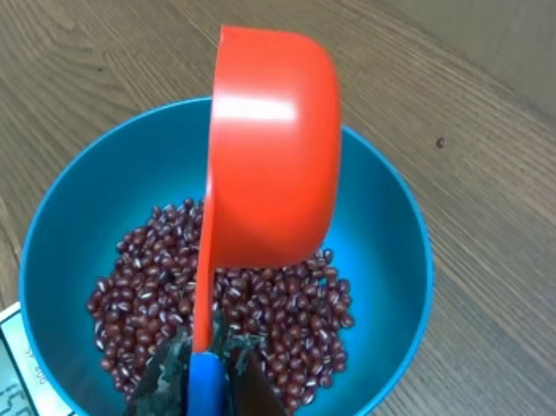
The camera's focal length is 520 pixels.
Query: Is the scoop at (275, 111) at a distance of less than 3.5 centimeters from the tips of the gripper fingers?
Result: No
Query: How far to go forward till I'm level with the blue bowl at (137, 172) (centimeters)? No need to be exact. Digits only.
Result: 18
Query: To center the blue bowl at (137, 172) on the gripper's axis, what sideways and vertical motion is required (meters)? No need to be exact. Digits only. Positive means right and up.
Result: (-0.04, -0.04)
